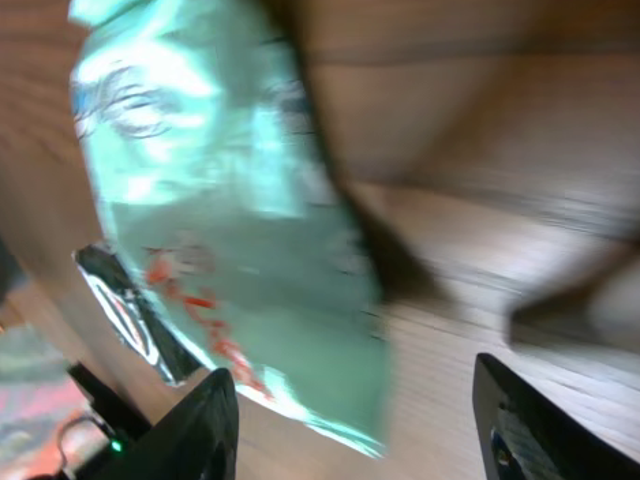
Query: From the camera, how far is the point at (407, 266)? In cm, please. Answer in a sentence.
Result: Measured from the camera, the point at (407, 266) is 10.6 cm away.
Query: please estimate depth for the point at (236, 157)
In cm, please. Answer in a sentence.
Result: The range from the camera to the point at (236, 157) is 8.6 cm.
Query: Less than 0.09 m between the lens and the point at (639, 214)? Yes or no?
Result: yes
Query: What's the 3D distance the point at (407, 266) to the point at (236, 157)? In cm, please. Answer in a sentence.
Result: A straight line from the point at (407, 266) to the point at (236, 157) would be 4.8 cm long.
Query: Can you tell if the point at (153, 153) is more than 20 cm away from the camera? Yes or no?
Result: no
